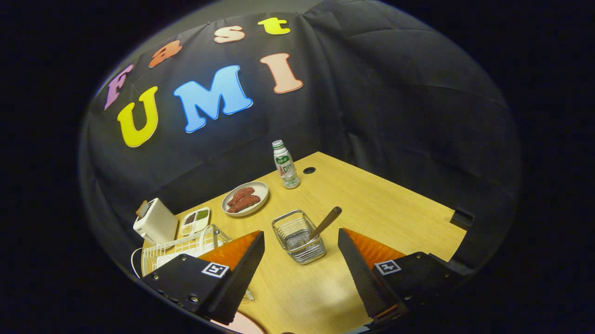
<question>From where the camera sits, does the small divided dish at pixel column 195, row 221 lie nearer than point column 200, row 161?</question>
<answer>Yes.</answer>
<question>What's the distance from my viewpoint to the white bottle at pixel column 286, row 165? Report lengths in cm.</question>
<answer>51.4 cm.</answer>
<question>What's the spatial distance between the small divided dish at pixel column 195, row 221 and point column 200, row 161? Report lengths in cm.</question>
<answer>33.5 cm.</answer>
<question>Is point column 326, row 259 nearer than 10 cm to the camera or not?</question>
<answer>No.</answer>
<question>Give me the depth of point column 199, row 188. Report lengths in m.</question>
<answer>0.657 m.</answer>
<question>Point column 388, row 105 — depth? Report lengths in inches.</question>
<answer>22.7 in.</answer>
